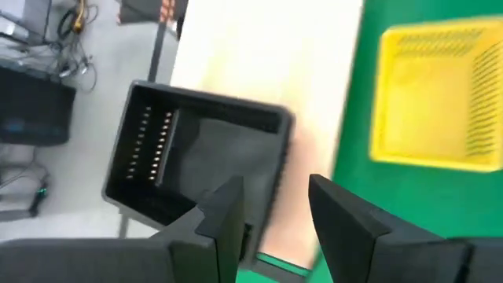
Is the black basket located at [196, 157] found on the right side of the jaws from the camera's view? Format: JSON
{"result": false}
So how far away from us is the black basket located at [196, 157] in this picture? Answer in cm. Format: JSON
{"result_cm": 28.3}
